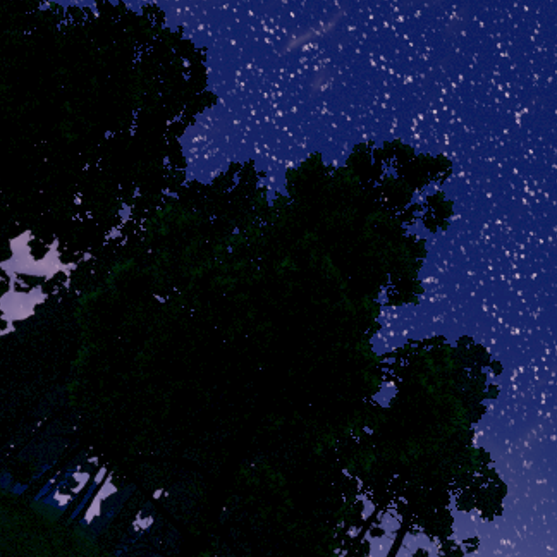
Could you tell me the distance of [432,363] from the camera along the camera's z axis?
10.4m

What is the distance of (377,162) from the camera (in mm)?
18658

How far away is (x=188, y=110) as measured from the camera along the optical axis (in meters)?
43.9

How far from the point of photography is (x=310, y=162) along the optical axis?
49.5ft

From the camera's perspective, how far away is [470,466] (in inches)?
446

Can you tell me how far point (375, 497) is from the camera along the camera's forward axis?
159 feet

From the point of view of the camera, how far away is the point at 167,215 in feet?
35.6
